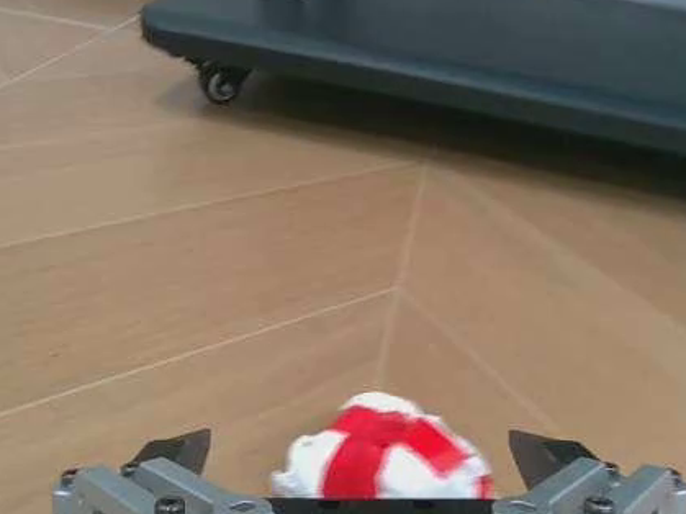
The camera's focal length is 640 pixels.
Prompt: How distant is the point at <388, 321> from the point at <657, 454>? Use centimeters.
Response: approx. 16.0 centimeters

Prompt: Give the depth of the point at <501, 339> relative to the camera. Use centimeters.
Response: approx. 38.6 centimeters

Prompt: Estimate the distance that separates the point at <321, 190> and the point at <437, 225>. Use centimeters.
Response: approx. 9.6 centimeters

